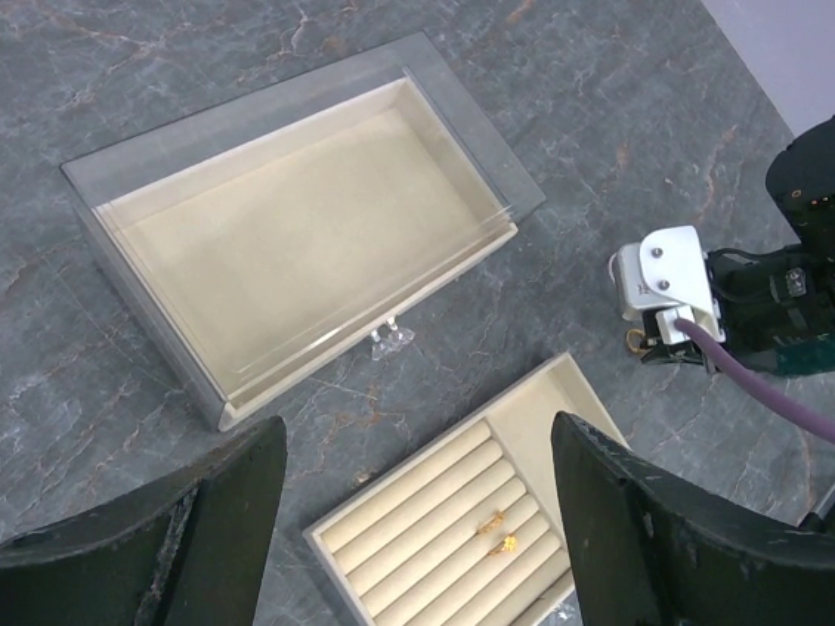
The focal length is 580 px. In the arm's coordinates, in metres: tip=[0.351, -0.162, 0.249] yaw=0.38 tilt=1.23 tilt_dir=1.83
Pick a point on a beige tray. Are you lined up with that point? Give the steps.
Beige tray: pixel (283, 247)
Going straight down, the gripper lands at: (297, 501)
Gap right in the picture ~ -0.026 m
Gap up in the picture ~ 0.149 m
Picture right, in the arm's axes = (cos(yaw), sin(yaw)) = (cos(0.38), sin(0.38)) = (0.929, 0.371)
Picture up, in the arm's axes = (-sin(yaw), cos(yaw)) = (-0.371, 0.929)
Move = gap right * picture right + gap up * picture up = -0.026 * (0.929, 0.371) + 0.149 * (-0.371, 0.929) = (-0.079, 0.129) m
Goal = tip + move = (0.351, -0.162) + (-0.079, 0.129) = (0.272, -0.033) m
Distance to move = sqrt((-0.079)**2 + 0.129**2) = 0.151 m
Lined up (within 0.02 m)? 0.151 >= 0.02, so no
